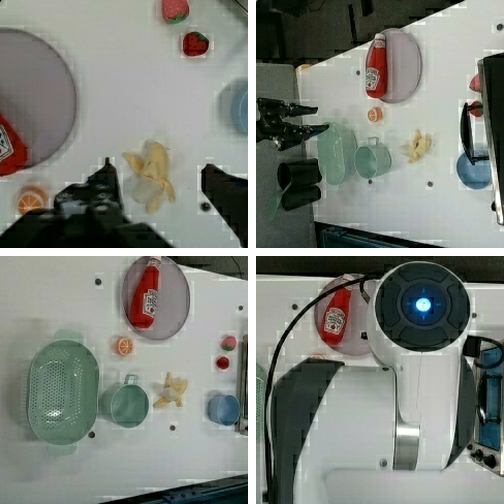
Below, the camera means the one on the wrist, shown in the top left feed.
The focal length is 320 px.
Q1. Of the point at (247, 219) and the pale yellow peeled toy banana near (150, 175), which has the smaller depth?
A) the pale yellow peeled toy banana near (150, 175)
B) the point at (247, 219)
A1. B

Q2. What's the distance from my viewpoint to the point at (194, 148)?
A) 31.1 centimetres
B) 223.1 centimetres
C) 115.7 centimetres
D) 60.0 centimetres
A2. D

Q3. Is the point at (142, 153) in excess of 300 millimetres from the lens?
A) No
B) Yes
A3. B

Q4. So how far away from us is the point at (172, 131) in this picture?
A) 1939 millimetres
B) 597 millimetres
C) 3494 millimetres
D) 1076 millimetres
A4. B

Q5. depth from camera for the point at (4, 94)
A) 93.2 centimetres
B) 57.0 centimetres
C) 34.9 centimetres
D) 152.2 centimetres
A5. B

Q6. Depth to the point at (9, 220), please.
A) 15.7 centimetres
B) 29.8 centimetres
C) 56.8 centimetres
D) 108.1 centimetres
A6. C

